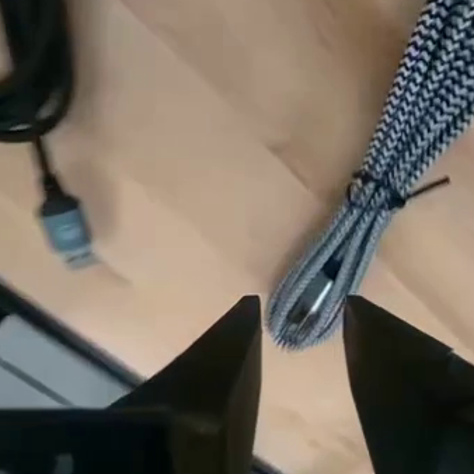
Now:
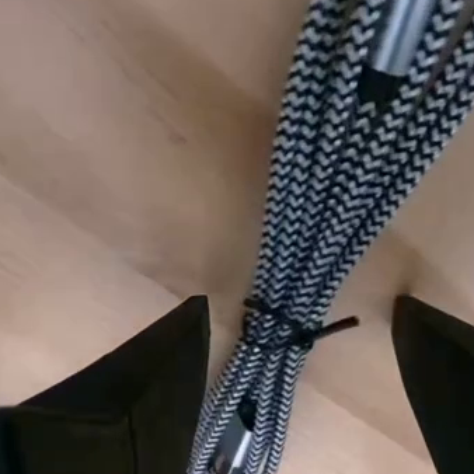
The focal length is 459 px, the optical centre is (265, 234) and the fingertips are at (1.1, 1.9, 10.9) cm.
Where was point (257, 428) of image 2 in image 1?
[338, 278]
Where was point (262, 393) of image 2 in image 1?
[350, 247]
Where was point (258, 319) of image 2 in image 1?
[361, 188]
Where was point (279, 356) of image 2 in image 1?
[371, 218]
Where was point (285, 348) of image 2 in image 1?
[377, 211]
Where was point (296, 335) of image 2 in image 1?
[389, 200]
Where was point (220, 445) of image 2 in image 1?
[302, 297]
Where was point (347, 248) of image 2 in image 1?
[444, 132]
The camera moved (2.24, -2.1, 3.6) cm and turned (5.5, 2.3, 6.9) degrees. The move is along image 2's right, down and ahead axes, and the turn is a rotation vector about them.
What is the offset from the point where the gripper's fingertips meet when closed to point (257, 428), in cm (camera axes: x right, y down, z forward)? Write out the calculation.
In image 1: (338, 278)
Lens distortion: small
Without the rotation = (338, 278) rotated by (-5.5, -2.3, -6.9) degrees = (328, 314)
Parallax in y = 314 - 428 = -114 px
Pixels from centre = 314 - 234 = 80 px
Depth = (focal length * move down - pixels from centre * move ahead) / parallax = (459 * (-2.1) - 80 * 3.6) / (-114) = (-963.9 - 288) / (-114) = -1251.9 / (-114) = 11.0 cm
Right of the camera = (x - centre x) * depth / focal length = (257 - 265) * 11.0 / 459 = -0.2 cm
Down from the camera = (y - centre y) * depth / focal length = (428 - 234) * 11.0 / 459 = 4.6 cm
From the fingertips = (right, down, depth) - fingertips = (-0.2, 4.6, 11.0) - (1.1, 1.9, 10.9) = (-1.3, 2.7, 0.1) cm
Would the fingertips close on that exact spot? no
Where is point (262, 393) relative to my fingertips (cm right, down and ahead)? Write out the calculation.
In image 1: (350, 247)
Lens distortion: small
Without the rotation = (350, 247) rotated by (-5.5, -2.3, -6.9) degrees = (335, 282)
Parallax in y = 282 - 393 = -111 px
Pixels from centre = 282 - 234 = 48 px
Depth = (focal length * move down - pixels from centre * move ahead) / parallax = (459 * (-2.1) - 48 * 3.6) / (-111) = (-963.9 - 172.8) / (-111) = -1136.7 / (-111) = 10.2 cm
Right of the camera = (x - centre x) * depth / focal length = (262 - 265) * 10.2 / 459 = -0.1 cm
Down from the camera = (y - centre y) * depth / focal length = (393 - 234) * 10.2 / 459 = 3.5 cm
From the fingertips = (right, down, depth) - fingertips = (-0.1, 3.5, 10.2) - (1.1, 1.9, 10.9) = (-1.2, 1.6, -0.7) cm
Would the fingertips close on that exact spot? maybe
